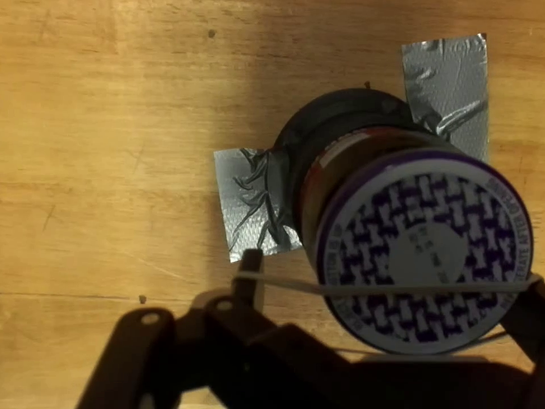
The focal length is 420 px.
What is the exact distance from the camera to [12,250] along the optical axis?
0.886 feet

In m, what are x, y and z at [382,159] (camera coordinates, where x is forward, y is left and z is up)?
(0.126, -0.034, 0.014)

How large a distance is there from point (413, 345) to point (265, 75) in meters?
0.167

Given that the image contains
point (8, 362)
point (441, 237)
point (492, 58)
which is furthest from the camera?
point (8, 362)

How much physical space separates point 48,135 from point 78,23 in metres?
0.066

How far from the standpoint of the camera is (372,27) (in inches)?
9.04

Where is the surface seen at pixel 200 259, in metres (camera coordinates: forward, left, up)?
(0.267, 0.046, -0.035)

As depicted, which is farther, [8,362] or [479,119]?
[8,362]

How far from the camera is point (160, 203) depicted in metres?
0.259

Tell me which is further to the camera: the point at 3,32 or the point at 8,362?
the point at 8,362

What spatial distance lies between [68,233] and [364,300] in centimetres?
20.7

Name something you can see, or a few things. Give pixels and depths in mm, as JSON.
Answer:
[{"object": "pale rubber elastic", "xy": [386, 290], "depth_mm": 127}]

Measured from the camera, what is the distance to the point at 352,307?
13.0 cm

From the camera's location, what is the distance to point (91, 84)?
243 millimetres

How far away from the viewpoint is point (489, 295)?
0.129 meters

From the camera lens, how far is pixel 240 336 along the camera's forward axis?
10.0 centimetres

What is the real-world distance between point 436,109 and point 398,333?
0.509ft

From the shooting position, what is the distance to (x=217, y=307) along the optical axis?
0.375 ft
